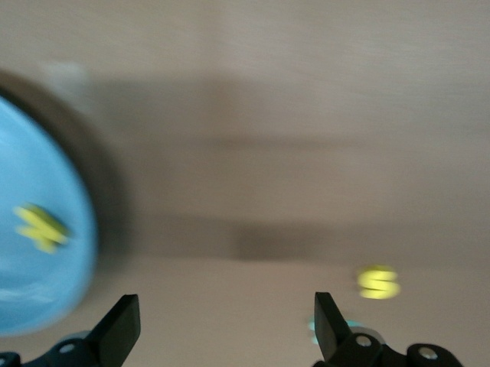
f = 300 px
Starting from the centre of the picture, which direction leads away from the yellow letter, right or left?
Right
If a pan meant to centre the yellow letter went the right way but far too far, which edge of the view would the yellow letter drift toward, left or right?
Right
